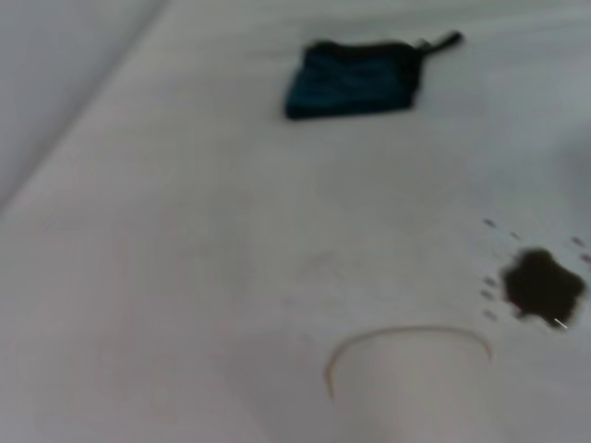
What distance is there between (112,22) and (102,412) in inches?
18.60

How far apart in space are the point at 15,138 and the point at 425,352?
39.2cm

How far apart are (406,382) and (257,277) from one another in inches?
4.73

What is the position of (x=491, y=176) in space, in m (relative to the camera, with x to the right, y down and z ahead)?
(0.138, -0.032, 0.385)

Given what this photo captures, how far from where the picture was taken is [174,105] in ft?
1.86

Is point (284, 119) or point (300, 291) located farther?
point (284, 119)

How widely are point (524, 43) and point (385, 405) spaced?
1.267 ft

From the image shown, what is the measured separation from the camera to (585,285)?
303 mm

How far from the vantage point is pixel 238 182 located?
1.460 feet

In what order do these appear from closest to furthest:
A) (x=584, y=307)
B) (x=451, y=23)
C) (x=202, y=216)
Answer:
(x=584, y=307) → (x=202, y=216) → (x=451, y=23)

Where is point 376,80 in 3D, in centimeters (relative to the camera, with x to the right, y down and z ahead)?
(7.7, -12.8, 50.2)

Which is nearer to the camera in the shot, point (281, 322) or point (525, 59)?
point (281, 322)

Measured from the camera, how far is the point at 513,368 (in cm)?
27.5

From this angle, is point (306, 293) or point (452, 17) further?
point (452, 17)

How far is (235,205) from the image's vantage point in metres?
0.42

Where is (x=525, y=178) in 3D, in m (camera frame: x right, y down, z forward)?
(0.157, -0.030, 0.377)

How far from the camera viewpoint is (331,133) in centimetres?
46.9

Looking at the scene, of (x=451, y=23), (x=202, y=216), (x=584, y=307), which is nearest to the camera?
(x=584, y=307)

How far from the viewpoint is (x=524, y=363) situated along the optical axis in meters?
0.28

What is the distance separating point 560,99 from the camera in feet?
1.44

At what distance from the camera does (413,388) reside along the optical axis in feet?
0.91

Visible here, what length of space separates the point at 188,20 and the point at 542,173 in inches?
20.64

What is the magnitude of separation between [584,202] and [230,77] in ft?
1.21
